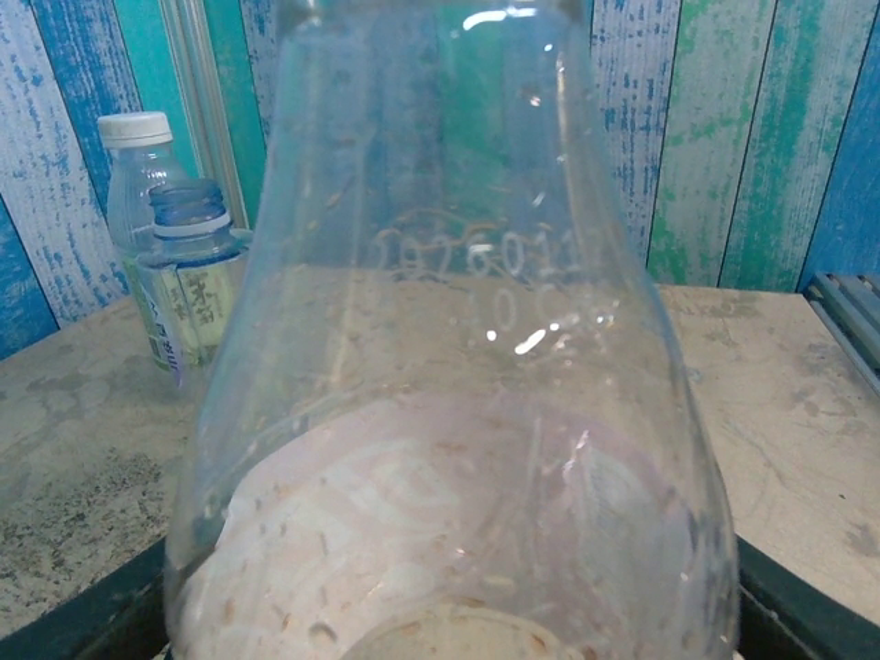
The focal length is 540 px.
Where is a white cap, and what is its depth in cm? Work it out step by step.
Location: (132, 129)
Opposite edges: (133, 114), (136, 146)
Apparent span = √((136 − 133)² + (146 − 114)²) = 32 px
Real span ≈ 1.9 cm
Depth = focal length × real span / apparent span = 540 × 1.9 / 32 = 32.1 cm
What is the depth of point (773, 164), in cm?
54.3
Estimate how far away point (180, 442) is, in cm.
36.4
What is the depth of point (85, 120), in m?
0.551
